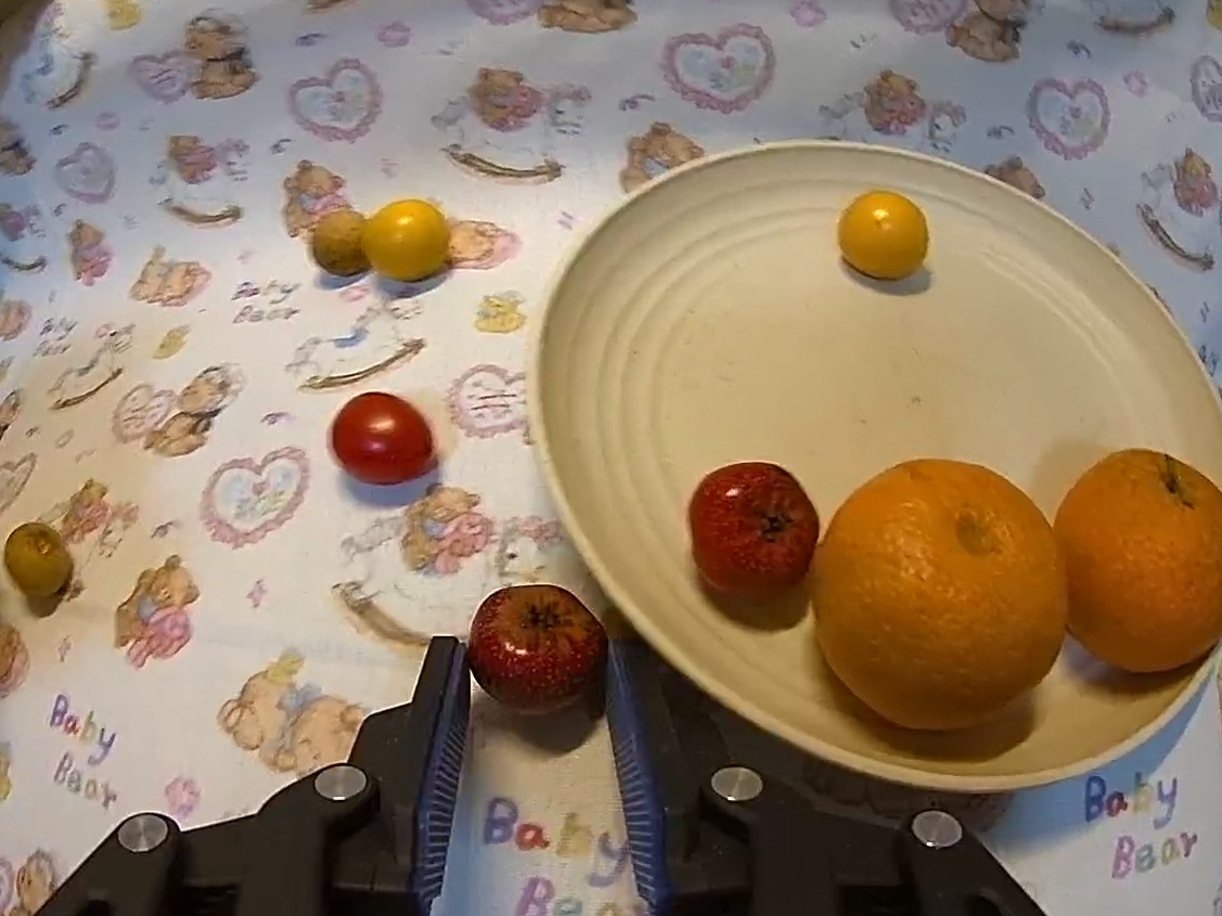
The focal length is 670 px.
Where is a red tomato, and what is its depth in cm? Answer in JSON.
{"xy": [383, 438], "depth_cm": 15.8}
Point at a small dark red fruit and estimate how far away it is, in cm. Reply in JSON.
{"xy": [538, 646], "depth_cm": 11.7}
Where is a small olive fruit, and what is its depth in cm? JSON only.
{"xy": [39, 559], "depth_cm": 15.8}
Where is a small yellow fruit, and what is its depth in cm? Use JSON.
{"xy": [885, 234], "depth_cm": 16.4}
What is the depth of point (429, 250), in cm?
20.3
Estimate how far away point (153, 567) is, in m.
0.169
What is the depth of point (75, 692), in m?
0.149
